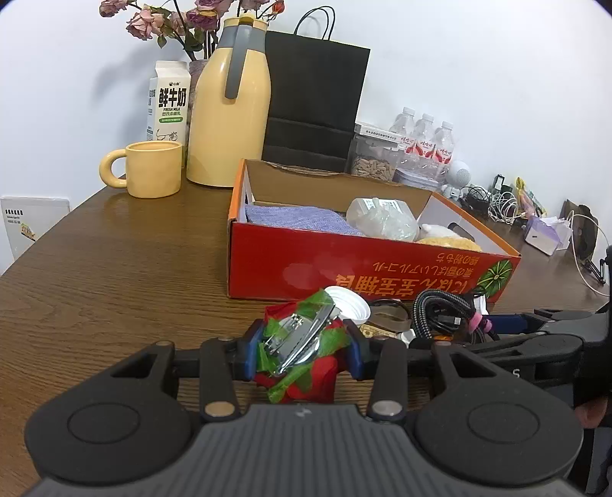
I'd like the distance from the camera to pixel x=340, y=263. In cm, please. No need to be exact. 23 centimetres
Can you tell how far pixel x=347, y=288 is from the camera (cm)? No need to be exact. 24 centimetres
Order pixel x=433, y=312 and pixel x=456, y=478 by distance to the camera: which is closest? pixel x=456, y=478
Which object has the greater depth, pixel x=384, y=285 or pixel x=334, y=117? pixel x=334, y=117
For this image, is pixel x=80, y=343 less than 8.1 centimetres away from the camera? nope
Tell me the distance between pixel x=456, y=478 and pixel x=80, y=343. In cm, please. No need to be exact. 23 centimetres
